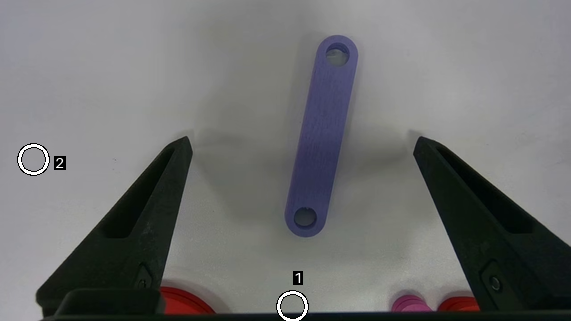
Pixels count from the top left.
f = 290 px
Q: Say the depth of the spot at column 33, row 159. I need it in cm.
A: About 13.5 centimeters
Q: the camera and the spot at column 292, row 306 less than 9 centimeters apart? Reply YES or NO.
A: NO
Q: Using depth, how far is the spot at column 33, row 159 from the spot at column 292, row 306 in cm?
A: About 14.1 centimeters
